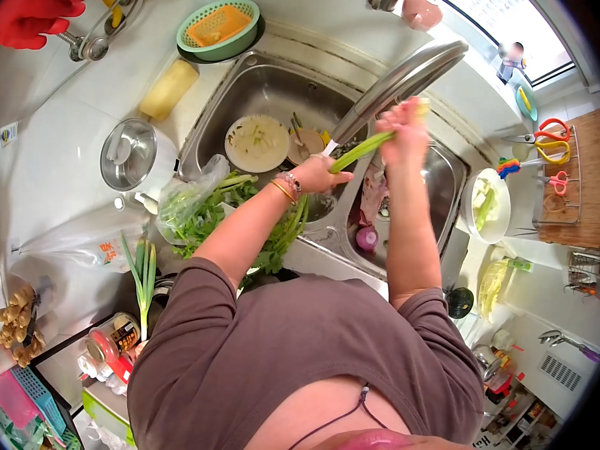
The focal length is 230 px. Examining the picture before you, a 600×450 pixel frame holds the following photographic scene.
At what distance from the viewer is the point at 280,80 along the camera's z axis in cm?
67.3

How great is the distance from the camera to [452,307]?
526mm

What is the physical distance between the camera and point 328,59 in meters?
0.520

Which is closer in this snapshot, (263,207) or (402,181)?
(402,181)

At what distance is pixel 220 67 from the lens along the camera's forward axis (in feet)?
1.626

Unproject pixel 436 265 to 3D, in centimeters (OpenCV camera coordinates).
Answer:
(22.2, 6.5, 32.2)

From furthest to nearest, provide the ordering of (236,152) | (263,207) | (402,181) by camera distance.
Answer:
(236,152), (263,207), (402,181)

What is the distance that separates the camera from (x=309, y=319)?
0.827 ft

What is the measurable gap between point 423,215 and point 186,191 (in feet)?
1.571

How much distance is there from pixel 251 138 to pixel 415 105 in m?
0.492

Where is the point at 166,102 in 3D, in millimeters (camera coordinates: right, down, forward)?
(-330, -313, 451)

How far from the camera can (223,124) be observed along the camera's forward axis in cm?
59.5

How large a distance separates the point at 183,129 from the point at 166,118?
7.1 cm

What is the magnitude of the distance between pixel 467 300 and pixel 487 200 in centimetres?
28.8

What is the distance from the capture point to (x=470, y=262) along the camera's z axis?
57.8 cm

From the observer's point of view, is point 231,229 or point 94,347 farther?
point 94,347

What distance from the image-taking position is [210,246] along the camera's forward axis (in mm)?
313

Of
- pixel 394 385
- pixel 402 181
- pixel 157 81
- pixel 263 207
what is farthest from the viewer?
pixel 157 81

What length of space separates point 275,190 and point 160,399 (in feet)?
1.084

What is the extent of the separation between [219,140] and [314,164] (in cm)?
35.0

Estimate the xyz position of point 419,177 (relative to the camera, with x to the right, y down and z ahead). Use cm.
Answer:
(18.0, -6.8, 30.7)

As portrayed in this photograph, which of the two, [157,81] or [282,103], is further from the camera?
[282,103]

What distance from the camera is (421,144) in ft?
0.973
